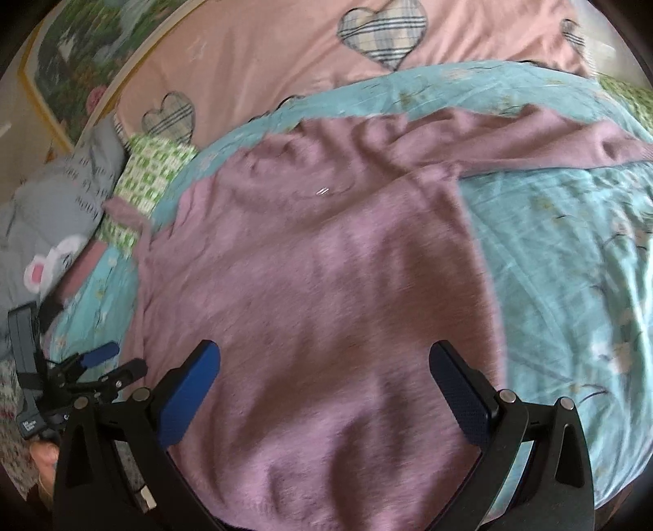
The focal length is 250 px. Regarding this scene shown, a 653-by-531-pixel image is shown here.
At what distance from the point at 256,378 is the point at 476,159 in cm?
28.5

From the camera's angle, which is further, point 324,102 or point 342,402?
point 324,102

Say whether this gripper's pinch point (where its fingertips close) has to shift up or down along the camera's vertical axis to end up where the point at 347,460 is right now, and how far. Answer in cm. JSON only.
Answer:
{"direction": "down", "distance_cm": 7.2}

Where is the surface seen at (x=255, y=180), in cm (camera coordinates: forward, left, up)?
(36.6, 10.8, 14.1)

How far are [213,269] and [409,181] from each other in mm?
226

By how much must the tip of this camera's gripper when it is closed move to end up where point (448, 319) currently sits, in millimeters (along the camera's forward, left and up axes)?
(6, -72, 8)

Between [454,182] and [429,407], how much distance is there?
192 mm

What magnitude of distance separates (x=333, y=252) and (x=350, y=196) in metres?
0.080

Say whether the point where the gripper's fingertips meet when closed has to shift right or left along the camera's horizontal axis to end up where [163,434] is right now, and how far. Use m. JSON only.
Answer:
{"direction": "left", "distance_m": 0.051}

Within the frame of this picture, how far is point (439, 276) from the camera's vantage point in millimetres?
156

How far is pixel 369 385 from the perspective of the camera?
0.135 m

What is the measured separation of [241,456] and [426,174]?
28.2 centimetres

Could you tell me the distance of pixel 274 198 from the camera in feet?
1.062

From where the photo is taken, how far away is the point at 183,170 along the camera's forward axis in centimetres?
54.0

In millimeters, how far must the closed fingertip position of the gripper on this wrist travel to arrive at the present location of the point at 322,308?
68

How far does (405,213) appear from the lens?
210 millimetres

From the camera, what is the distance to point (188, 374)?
7.7cm

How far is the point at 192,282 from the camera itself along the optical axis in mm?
268

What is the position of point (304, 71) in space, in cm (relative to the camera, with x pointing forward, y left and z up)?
(41.5, 4.3, 42.5)

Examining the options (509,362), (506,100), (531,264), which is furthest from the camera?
(506,100)

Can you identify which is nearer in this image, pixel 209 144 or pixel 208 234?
pixel 208 234

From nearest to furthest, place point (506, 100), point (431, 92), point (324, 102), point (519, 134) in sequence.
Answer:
point (519, 134) < point (506, 100) < point (431, 92) < point (324, 102)

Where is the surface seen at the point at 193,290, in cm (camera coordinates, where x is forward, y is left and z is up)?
(25.4, 14.6, -2.2)

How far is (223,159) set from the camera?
0.464m

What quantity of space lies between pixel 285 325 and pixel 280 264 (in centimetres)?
6.7

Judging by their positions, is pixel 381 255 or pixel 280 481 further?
pixel 381 255

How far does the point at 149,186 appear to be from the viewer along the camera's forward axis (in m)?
0.525
